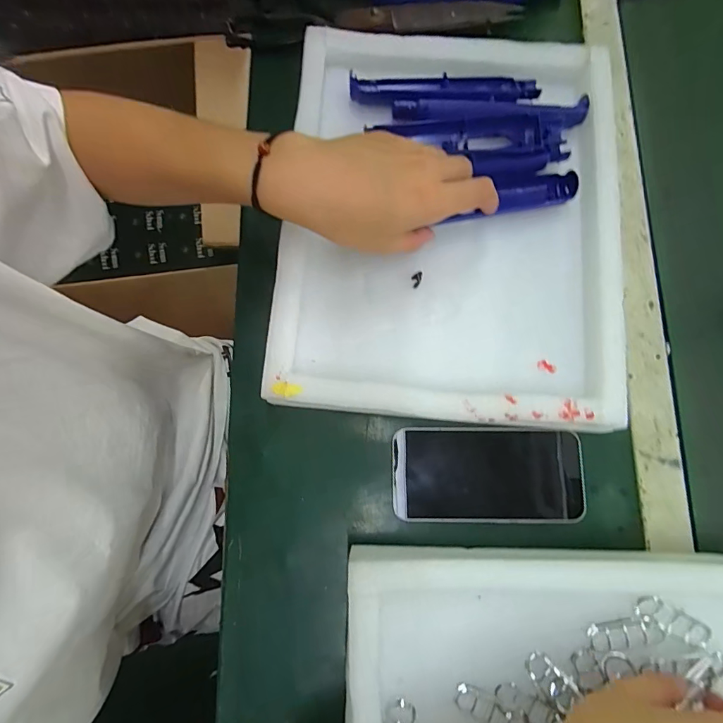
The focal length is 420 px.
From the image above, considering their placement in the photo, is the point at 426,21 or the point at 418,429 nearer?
the point at 418,429

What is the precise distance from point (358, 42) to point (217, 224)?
1.057 feet

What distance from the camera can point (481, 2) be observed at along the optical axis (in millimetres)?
431

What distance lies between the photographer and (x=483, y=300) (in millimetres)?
374

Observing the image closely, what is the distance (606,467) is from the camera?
14.28 inches

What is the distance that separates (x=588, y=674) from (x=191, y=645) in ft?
1.58

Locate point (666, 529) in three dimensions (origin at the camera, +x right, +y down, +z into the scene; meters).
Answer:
(0.253, 0.139, 0.352)

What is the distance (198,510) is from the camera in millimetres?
506

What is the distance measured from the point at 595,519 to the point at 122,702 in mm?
577

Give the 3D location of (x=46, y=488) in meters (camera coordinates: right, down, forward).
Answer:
(-0.209, 0.084, 0.281)

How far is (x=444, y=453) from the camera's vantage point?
35.9 cm

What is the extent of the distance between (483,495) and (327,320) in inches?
7.76

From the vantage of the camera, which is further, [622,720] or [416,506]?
[416,506]

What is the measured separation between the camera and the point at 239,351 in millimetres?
391

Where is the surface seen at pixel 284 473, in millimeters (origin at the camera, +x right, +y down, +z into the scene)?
(-67, 97, 365)

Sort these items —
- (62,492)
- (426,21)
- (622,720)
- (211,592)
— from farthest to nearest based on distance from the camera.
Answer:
(211,592), (426,21), (62,492), (622,720)

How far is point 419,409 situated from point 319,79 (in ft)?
1.08

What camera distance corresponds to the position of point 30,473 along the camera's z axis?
0.897 ft

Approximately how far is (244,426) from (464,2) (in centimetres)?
47.8

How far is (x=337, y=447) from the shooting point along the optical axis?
1.220 ft

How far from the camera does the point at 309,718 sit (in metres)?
0.33

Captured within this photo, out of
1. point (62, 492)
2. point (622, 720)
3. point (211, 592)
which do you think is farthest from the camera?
point (211, 592)

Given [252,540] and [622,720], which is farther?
[252,540]
